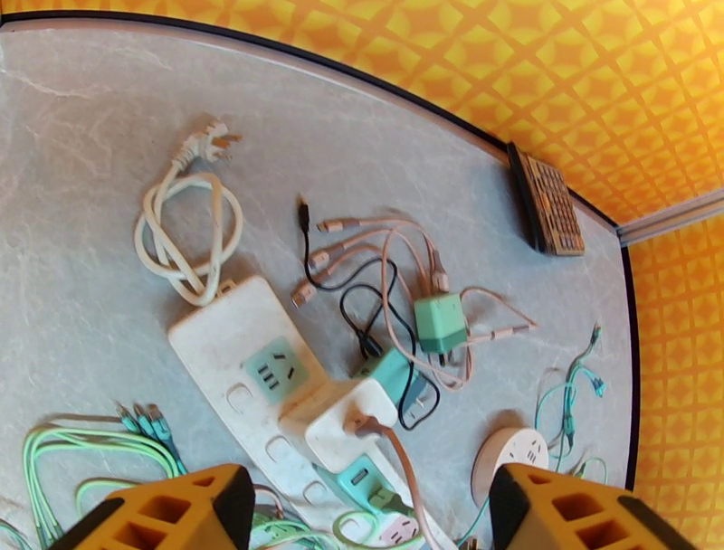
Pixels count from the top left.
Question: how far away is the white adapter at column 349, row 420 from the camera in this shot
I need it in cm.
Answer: roughly 19.8 cm

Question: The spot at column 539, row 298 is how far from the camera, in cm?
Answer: roughly 44.7 cm

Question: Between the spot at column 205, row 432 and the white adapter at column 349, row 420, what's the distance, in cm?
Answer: roughly 11.2 cm

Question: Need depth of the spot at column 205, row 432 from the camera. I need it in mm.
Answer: roughly 234 mm

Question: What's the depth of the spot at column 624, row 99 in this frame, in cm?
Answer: roughly 35.4 cm

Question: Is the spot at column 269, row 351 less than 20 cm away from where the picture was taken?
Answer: no

